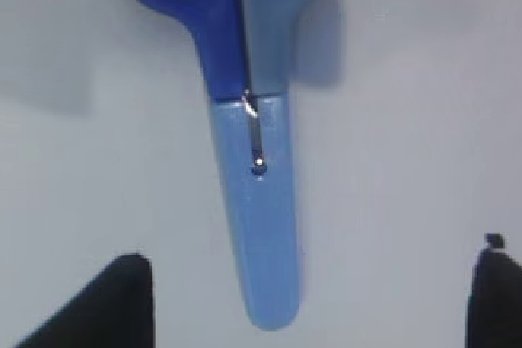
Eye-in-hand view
Distance, please: fingertips to the blue scissors @ (238, 21).
The fingertips are 2.8 inches from the blue scissors @ (238, 21).
